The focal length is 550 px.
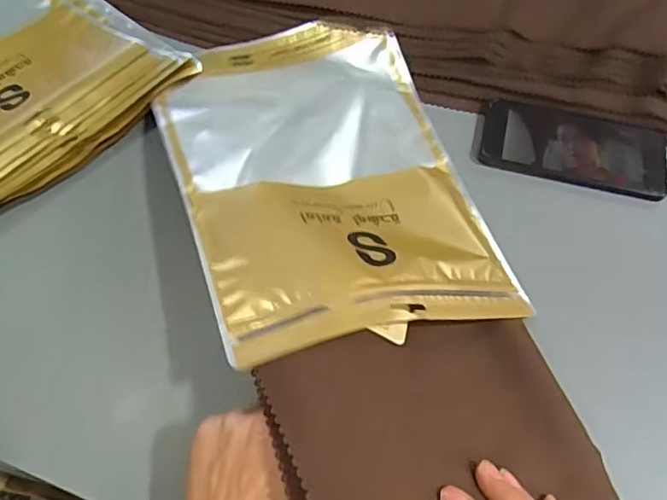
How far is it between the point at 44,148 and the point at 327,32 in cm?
29.4

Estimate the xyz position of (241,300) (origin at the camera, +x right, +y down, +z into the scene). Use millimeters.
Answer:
(-60, 33, 355)

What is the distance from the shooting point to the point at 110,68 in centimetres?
52.9

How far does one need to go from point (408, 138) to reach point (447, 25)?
14.1cm

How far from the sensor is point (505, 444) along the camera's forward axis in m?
0.34

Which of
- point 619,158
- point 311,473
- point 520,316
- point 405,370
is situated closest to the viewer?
point 311,473

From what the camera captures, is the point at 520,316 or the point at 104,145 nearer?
the point at 520,316

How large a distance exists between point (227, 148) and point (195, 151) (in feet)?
0.09

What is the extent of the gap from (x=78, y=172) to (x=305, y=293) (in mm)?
268

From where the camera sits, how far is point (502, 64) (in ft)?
1.73

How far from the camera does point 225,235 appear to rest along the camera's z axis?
390mm

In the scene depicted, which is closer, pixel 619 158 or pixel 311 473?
pixel 311 473

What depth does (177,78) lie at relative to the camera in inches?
20.72

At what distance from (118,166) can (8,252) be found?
116mm

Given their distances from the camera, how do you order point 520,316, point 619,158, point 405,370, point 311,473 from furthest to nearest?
point 619,158
point 520,316
point 405,370
point 311,473

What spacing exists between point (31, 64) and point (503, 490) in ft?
1.88

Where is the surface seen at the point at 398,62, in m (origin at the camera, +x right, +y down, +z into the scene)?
(0.065, -0.187, 0.547)

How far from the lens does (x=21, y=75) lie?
21.49 inches

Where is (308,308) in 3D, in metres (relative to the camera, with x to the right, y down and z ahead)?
(-0.016, 0.037, 0.350)

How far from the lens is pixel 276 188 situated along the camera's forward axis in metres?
0.44

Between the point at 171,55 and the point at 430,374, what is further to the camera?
the point at 171,55

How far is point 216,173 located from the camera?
17.35 inches

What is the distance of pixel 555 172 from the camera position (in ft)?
1.60
